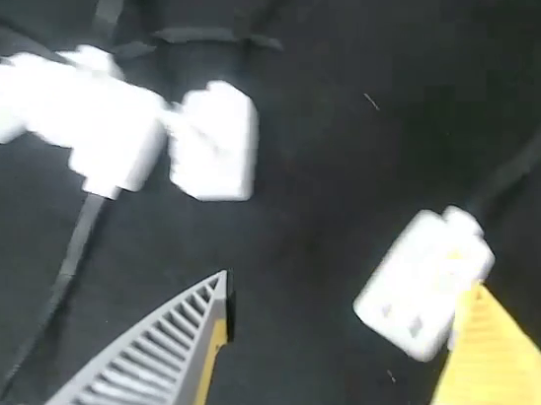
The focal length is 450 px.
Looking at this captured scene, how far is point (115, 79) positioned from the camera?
0.20m

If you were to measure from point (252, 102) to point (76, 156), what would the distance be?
0.283ft

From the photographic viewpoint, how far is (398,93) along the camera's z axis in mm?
201

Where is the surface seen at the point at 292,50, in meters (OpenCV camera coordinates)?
(0.011, -0.073, 0.217)

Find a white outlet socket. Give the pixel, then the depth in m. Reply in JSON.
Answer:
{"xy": [423, 284], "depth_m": 0.175}

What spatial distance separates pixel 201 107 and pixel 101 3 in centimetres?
10.8

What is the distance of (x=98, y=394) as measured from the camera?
0.08 meters

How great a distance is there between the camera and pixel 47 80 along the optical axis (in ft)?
0.70

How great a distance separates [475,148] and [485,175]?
0.040ft

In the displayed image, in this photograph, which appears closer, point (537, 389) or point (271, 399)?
point (537, 389)

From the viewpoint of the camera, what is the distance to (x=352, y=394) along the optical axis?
0.17m

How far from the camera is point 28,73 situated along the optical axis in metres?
0.22

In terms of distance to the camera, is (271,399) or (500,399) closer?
(500,399)

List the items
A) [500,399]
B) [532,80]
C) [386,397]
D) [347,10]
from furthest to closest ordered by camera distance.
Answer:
[347,10] → [532,80] → [386,397] → [500,399]

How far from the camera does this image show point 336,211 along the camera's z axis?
0.630 feet

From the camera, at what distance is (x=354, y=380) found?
174mm

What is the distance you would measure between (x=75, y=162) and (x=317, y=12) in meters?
0.14

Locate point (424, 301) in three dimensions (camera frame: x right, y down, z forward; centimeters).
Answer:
(5.9, 3.8, 17.4)
